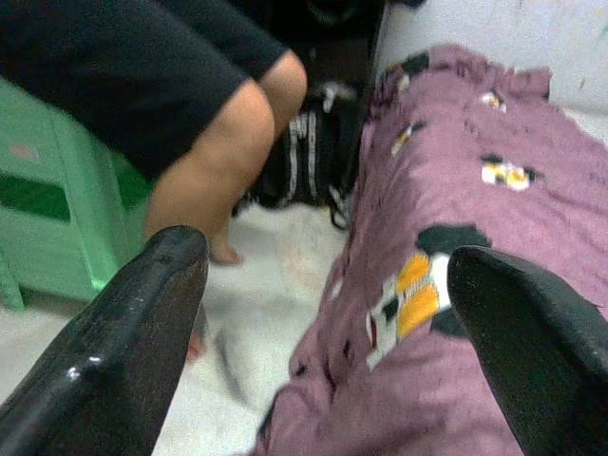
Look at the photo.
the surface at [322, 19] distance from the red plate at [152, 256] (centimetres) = Not in view.
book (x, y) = Not visible.
blanket position in the image = [414, 293]
depth at the surface at [211, 349] (centimetres) = 86.9
